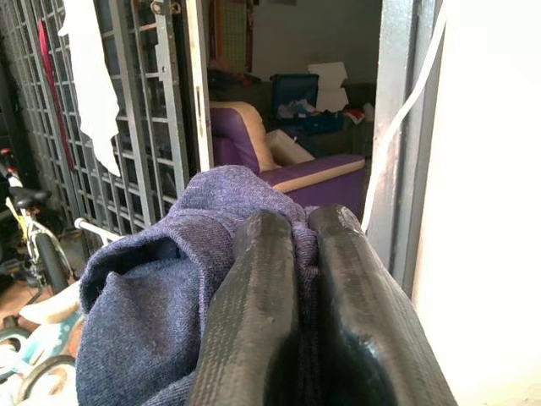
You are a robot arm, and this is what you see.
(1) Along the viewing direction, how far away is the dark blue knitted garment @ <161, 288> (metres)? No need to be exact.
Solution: About 0.09 metres
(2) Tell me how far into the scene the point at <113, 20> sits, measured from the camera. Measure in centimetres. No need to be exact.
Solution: About 107 centimetres
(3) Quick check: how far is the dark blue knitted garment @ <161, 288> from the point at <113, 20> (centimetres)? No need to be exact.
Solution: About 122 centimetres
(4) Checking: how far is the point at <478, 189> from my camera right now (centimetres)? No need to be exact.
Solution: About 56 centimetres
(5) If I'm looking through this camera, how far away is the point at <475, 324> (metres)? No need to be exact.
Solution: About 0.62 metres
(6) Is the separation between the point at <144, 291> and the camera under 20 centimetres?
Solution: Yes
